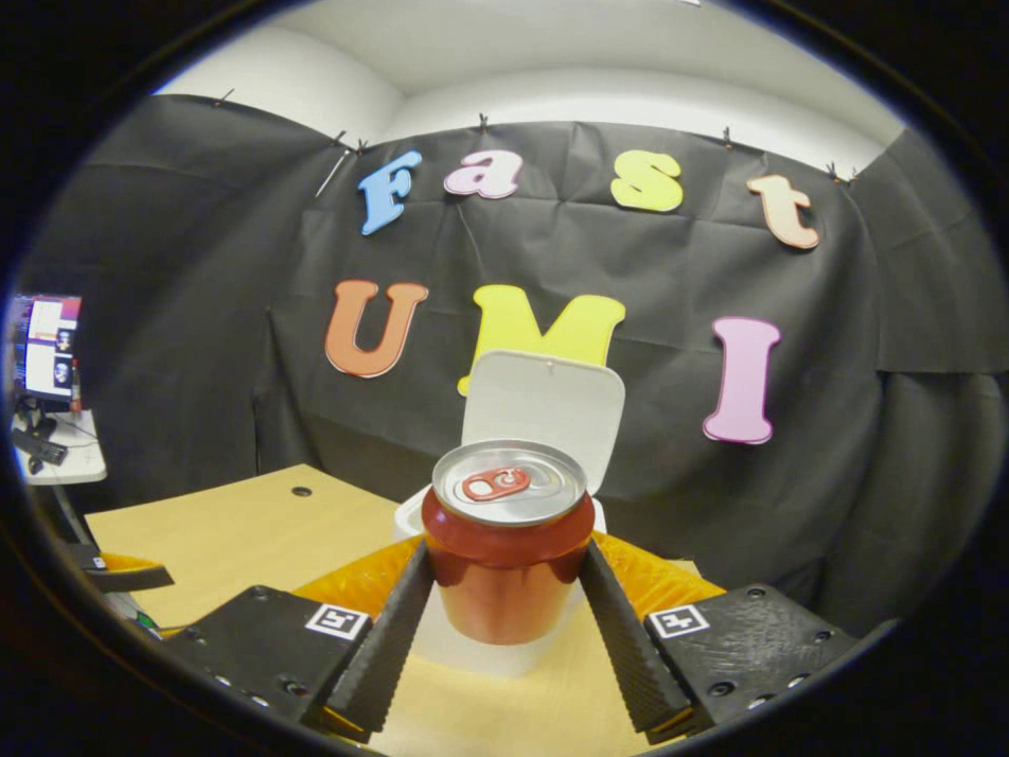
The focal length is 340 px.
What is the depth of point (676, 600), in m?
0.072
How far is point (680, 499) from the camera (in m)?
0.649
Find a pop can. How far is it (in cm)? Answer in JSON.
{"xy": [509, 514], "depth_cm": 9.3}
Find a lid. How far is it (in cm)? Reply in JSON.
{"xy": [546, 400], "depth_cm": 41.5}
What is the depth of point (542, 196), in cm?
77.2
